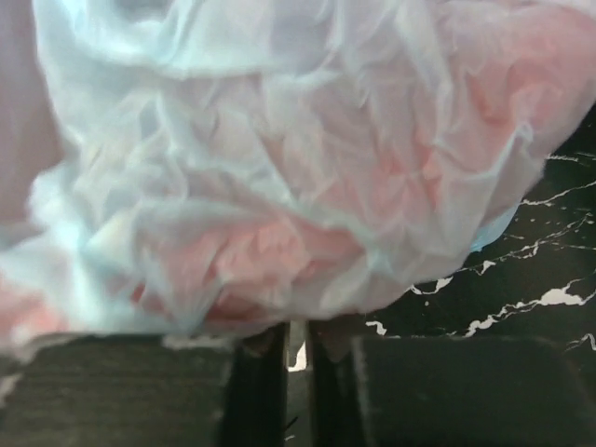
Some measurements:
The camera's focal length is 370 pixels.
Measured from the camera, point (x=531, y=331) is 25.3 cm away.
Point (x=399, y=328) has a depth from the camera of 26.2 cm.
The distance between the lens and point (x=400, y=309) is 26.3 cm.
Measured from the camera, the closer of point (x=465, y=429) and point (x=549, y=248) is point (x=465, y=429).
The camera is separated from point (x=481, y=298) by 25.9 cm.
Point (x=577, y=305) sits 25.2 cm from the camera.
